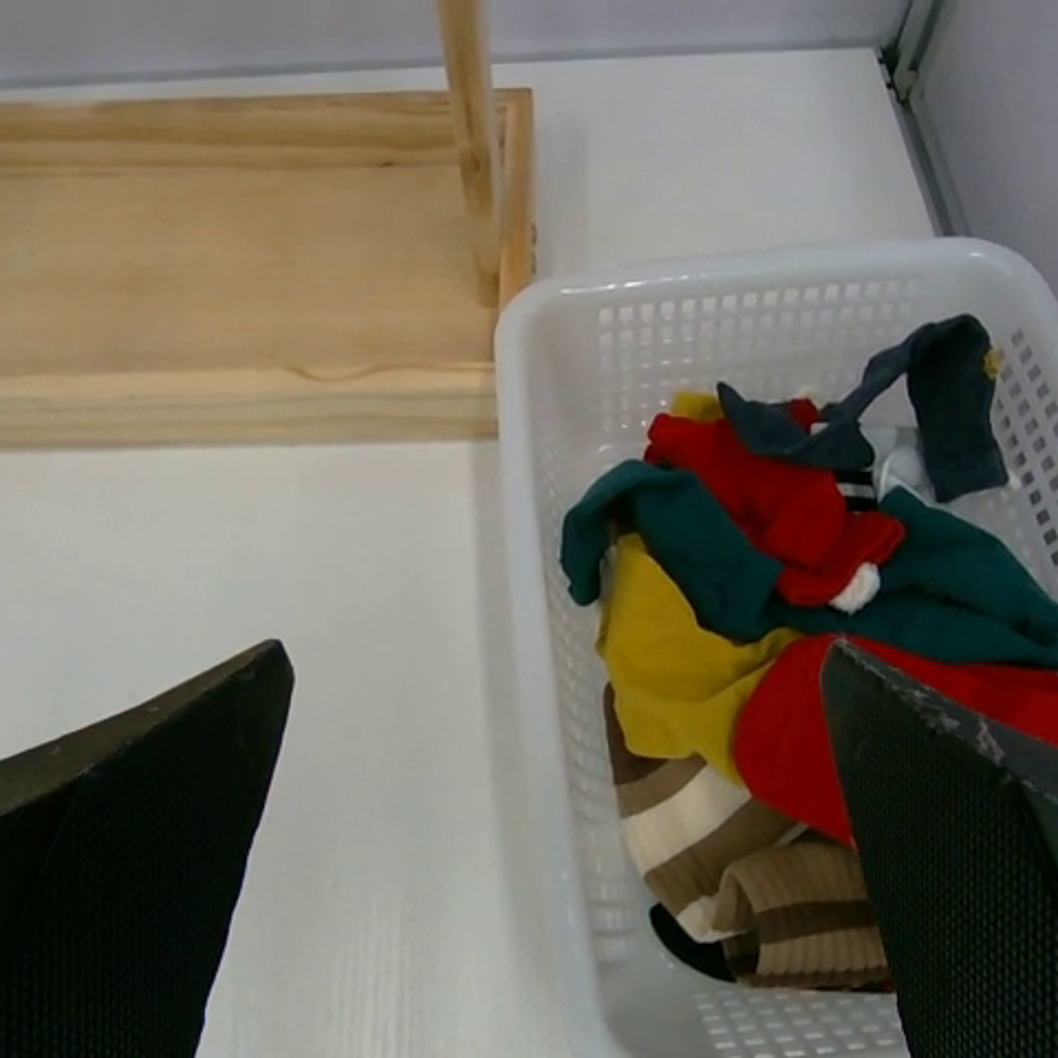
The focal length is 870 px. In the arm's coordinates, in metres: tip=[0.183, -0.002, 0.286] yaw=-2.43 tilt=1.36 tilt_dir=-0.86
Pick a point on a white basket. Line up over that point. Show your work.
White basket: pixel (750, 298)
Spot straight below the gripper: (567, 827)
Gap right in the image ≈ 0.091 m
Gap up in the image ≈ 0.252 m
Image right, in the arm's axes = (cos(yaw), sin(yaw)) = (cos(-2.43), sin(-2.43)) = (-0.757, -0.653)
Image up, in the arm's axes = (-sin(yaw), cos(yaw)) = (0.653, -0.757)
Move = gap right × image right + gap up × image up = 0.091 × (-0.757, -0.653) + 0.252 × (0.653, -0.757) = (0.096, -0.250) m
Target = tip + move = (0.183, -0.002) + (0.096, -0.250) = (0.279, -0.252) m
Length of the move = √(0.096² + (-0.250)²) = 0.268 m
Lined up before the move (within 0.02 m)? 0.268 ≥ 0.02, so no
